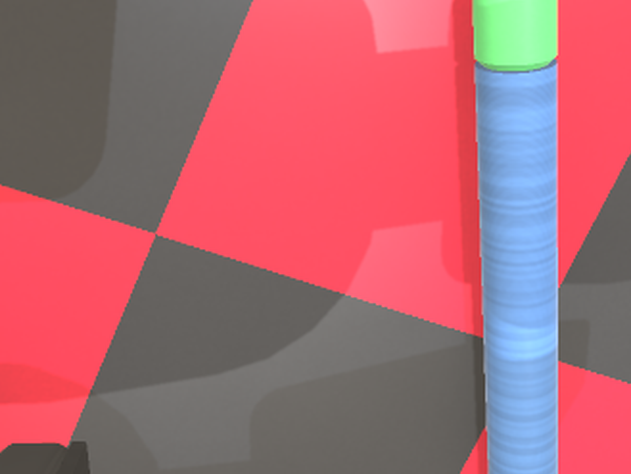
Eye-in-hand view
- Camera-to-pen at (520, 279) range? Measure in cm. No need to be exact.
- about 12 centimeters
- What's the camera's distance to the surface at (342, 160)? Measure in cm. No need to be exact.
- about 12 centimeters
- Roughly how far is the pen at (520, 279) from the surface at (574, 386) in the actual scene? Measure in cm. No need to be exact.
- about 3 centimeters
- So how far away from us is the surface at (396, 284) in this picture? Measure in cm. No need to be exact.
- about 13 centimeters
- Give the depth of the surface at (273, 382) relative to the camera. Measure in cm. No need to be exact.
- about 13 centimeters
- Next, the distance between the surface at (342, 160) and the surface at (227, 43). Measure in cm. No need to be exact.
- about 2 centimeters
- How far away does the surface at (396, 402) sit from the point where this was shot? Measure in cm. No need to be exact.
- about 14 centimeters
